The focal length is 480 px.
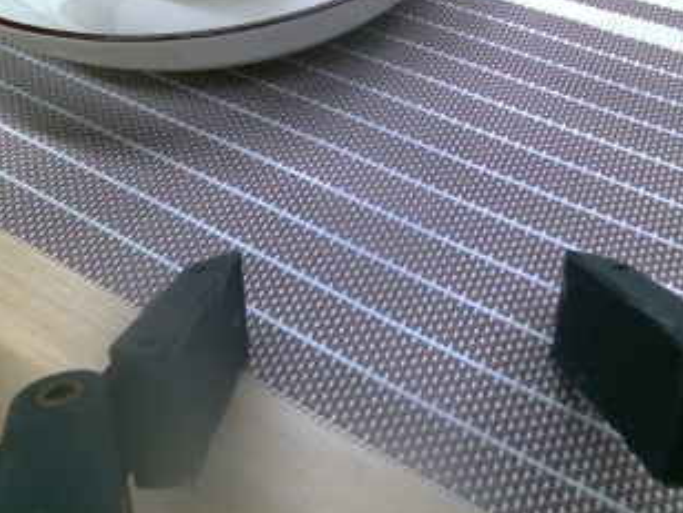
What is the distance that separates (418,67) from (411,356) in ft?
0.31

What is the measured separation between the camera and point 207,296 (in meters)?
0.07

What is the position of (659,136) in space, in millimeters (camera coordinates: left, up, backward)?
(-91, 34, -134)

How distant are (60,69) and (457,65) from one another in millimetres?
128

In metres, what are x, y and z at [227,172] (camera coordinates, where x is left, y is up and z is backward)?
(0.031, 0.023, -0.133)

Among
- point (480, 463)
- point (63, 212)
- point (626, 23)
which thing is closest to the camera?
point (480, 463)

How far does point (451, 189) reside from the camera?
0.13m

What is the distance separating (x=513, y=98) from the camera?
0.14m

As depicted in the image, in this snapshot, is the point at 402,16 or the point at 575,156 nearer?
the point at 575,156

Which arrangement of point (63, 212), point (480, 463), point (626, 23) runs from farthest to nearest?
point (626, 23) > point (63, 212) > point (480, 463)

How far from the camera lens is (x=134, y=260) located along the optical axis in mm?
120

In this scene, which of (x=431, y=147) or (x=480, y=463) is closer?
(x=480, y=463)

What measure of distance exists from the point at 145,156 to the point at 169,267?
0.04 metres

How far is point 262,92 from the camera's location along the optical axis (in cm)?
14.8

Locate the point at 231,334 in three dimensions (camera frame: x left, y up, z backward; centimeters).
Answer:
(1.9, -1.4, -8.5)

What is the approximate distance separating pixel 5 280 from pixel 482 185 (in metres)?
0.12

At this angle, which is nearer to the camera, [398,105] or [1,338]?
[1,338]

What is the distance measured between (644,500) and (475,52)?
13.1cm

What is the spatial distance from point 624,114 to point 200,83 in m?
0.13

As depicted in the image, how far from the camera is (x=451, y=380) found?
102 millimetres

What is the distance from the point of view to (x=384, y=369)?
10.4 cm

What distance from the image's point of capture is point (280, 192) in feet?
0.42

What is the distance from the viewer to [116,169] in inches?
5.32
